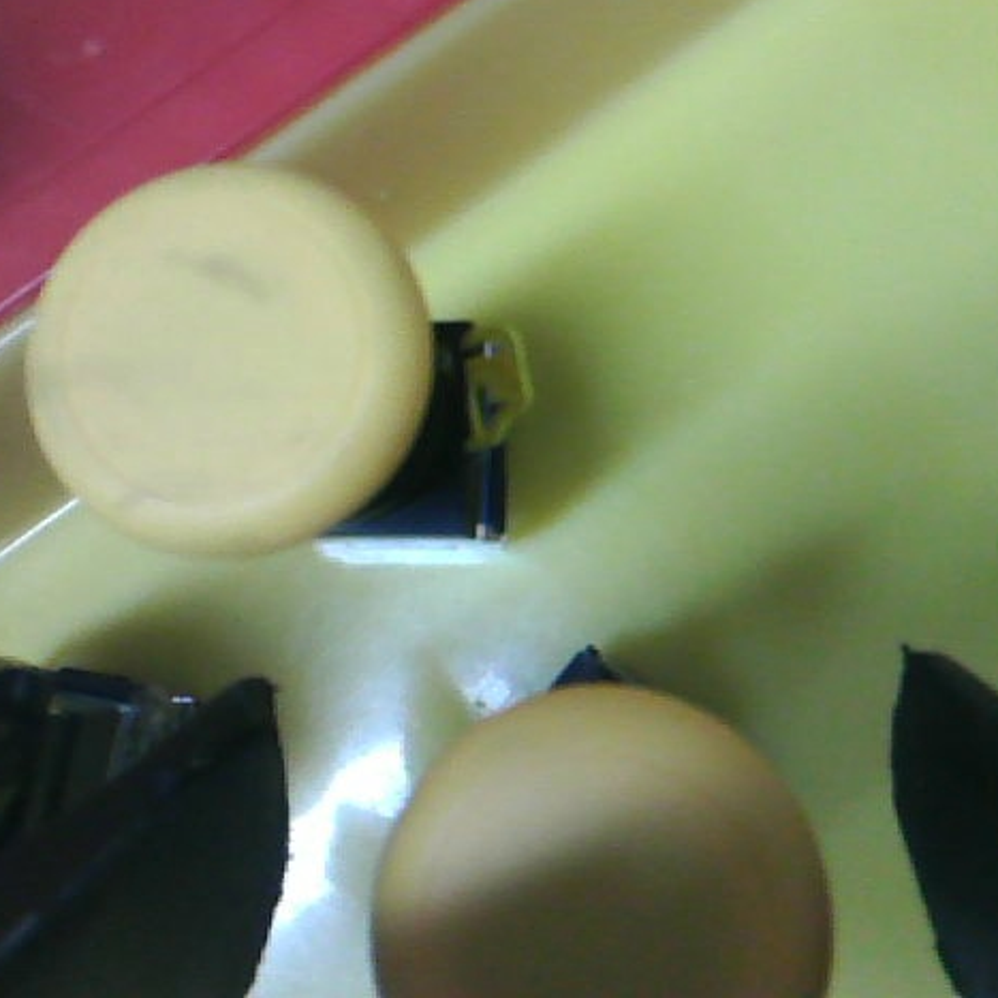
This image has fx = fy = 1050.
- In camera depth, does carrying the yellow tray near (877, 266) to the yellow button near (231, 357) take it farther from the lens or closer to the lens?
- Closer.
- The yellow tray near (877, 266) stays where it is. Does the yellow button near (231, 357) need to be moved left or right to reach it?
- Right.
- Would you say the yellow button near (231, 357) is narrower than 0.02 meters?
- No.
